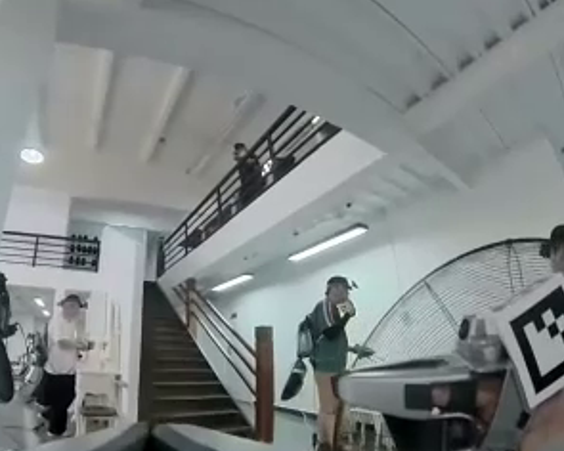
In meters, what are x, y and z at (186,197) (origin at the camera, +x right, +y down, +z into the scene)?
(-2.382, -0.777, 7.251)

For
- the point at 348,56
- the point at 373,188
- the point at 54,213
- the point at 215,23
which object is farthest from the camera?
the point at 54,213

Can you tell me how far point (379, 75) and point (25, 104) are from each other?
1978mm

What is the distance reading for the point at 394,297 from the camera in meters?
3.44

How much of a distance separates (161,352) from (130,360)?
5.310ft

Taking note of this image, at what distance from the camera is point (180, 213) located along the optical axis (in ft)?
23.44

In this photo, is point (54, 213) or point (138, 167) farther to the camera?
point (138, 167)

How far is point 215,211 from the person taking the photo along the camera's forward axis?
4.72 meters

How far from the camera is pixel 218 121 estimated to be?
6.21 metres

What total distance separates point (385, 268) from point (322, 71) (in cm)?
249.7

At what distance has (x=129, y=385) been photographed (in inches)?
76.24

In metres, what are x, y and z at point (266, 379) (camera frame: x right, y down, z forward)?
(-0.063, 1.603, 2.853)

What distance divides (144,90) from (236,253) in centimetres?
368.4

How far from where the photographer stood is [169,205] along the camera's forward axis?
6842 mm

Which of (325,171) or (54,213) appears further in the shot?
(54,213)

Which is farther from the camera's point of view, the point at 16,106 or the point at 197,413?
the point at 197,413

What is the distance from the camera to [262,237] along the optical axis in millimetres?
3709

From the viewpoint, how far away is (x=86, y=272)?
4989 mm

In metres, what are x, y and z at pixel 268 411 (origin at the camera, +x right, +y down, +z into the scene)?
(0.001, 1.936, 2.741)

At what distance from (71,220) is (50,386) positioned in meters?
4.95

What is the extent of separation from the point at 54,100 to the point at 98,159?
6.205 ft

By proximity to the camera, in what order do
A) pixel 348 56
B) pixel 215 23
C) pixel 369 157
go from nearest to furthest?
pixel 215 23, pixel 348 56, pixel 369 157

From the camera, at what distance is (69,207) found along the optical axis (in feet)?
16.90
